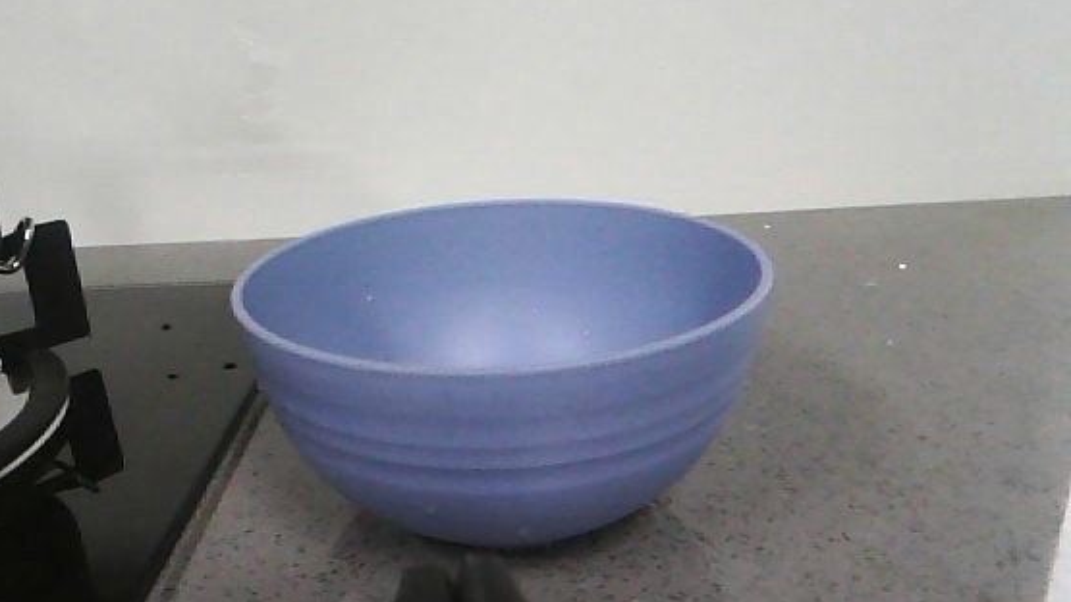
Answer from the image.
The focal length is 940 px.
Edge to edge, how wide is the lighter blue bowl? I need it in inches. 4.8
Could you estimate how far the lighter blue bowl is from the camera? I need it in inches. 7.9
